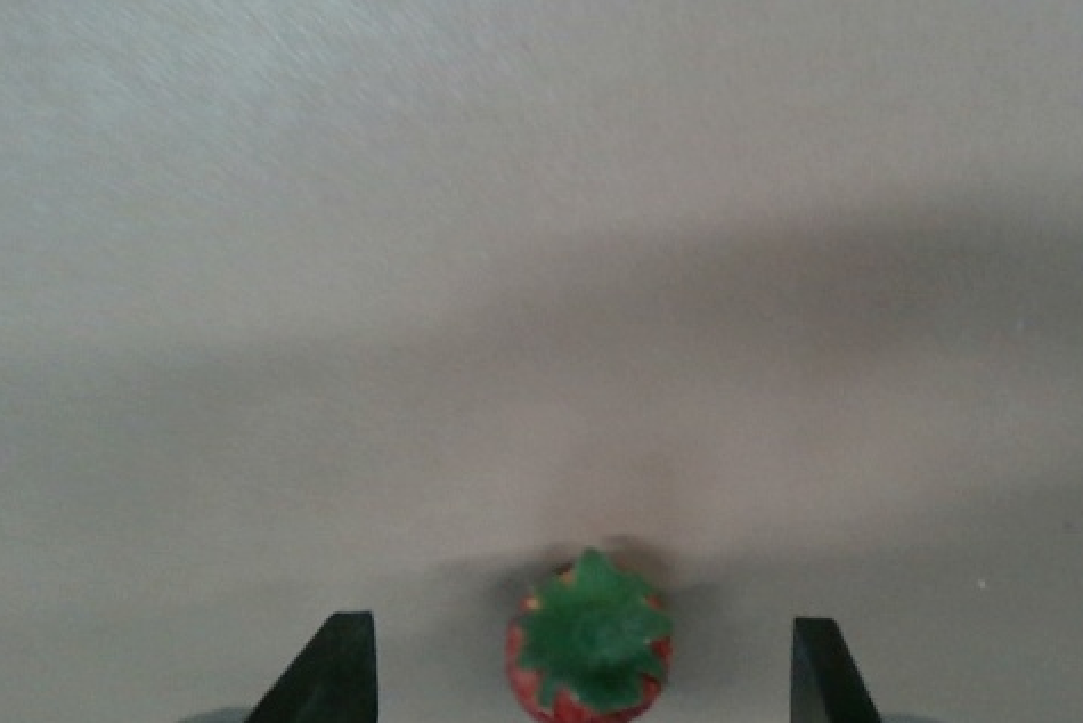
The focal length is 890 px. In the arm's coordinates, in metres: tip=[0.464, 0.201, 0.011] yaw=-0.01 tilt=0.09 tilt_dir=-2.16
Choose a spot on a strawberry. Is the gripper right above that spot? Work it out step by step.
Strawberry: pixel (589, 639)
Spot straight below the gripper: (590, 650)
Gap right in the image ≈ 0.000 m
Gap up in the image ≈ 0.007 m
Image right, in the arm's axes = (cos(yaw), sin(yaw)) = (cos(-0.01), sin(-0.01)) = (1.000, -0.010)
Image up, in the arm's axes = (-sin(yaw), cos(yaw)) = (0.010, 1.000)
Move = gap right · image right + gap up · image up = 0.000 · (1.000, -0.010) + 0.007 · (0.010, 1.000) = (0.000, 0.007) m
Goal = tip + move = (0.464, 0.201) + (0.000, 0.007) = (0.464, 0.208) m
Distance to move = √(0.000² + 0.007²) = 0.007 m
Lined up (within 0.02 m)? 0.007 < 0.02, so yes
